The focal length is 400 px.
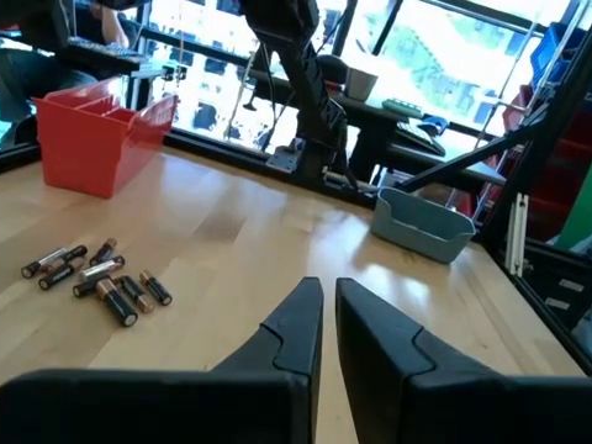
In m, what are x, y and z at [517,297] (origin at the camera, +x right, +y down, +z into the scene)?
(0.323, 0.111, 0.592)

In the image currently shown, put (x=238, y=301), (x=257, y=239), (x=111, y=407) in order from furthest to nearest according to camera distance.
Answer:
(x=257, y=239)
(x=238, y=301)
(x=111, y=407)

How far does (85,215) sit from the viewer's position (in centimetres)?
44.2

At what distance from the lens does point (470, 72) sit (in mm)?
3146

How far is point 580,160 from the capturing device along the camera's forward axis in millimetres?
2189

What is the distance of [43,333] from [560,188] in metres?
2.585

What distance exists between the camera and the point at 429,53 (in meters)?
3.136

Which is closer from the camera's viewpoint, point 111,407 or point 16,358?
point 111,407

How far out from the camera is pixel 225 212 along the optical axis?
559mm

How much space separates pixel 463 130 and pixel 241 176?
3.041 metres

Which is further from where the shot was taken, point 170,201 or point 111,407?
point 170,201

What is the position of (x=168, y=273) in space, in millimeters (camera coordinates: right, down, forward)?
(-127, 51, 391)

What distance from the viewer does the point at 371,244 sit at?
2.006 feet

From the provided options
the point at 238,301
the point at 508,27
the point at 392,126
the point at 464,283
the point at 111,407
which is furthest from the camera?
the point at 508,27

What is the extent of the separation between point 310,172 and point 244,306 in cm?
42.1

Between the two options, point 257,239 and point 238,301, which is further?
point 257,239

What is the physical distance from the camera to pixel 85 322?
301 millimetres

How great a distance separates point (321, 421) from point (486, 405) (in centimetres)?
27.2

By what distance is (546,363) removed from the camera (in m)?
0.447

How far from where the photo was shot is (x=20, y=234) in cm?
37.7

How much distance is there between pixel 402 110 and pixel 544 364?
0.843 m

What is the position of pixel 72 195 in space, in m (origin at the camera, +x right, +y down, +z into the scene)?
(-0.272, -0.032, 0.474)

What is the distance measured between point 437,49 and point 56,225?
3306 mm
